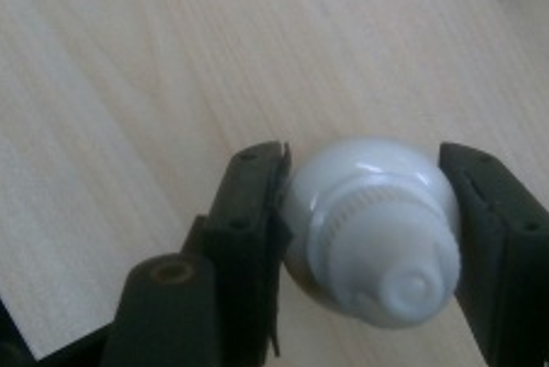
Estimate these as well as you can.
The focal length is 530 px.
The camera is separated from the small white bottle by eight centimetres.
